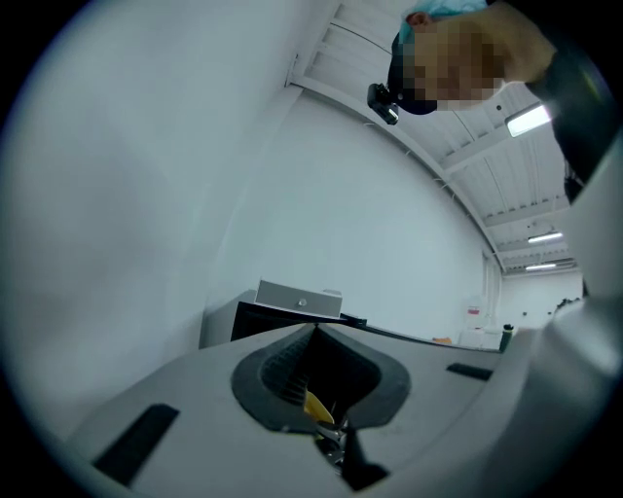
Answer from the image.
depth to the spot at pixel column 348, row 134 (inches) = 41
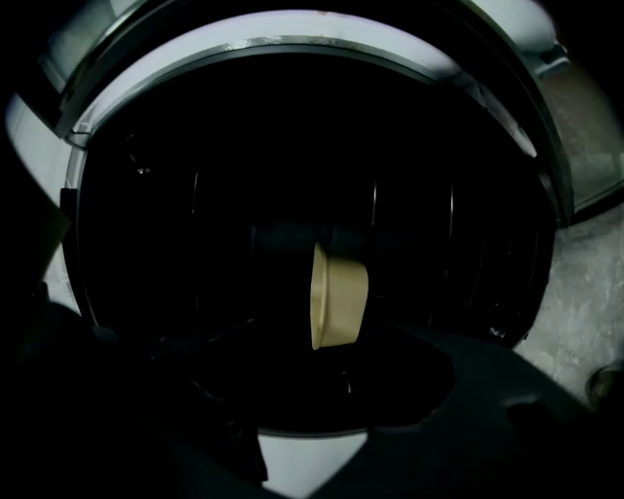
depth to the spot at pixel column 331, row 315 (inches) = 4
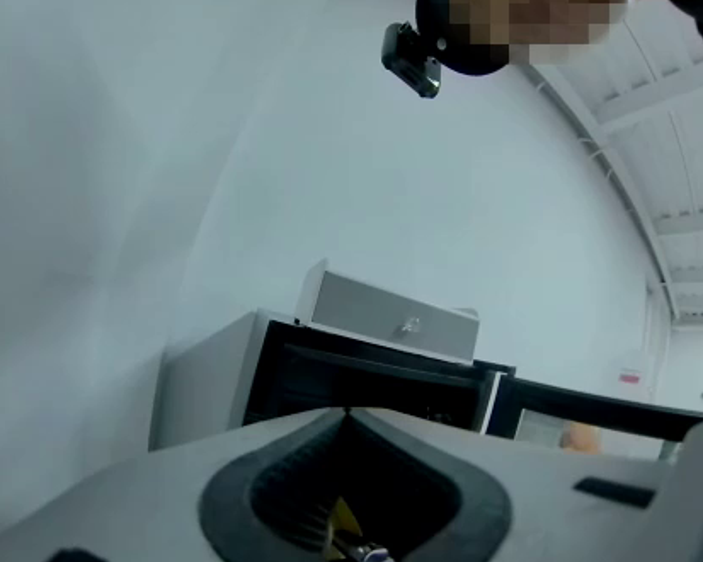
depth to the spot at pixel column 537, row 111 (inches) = 42
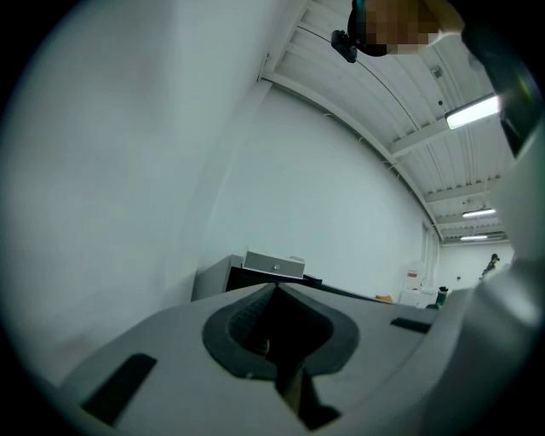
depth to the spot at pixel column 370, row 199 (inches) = 50
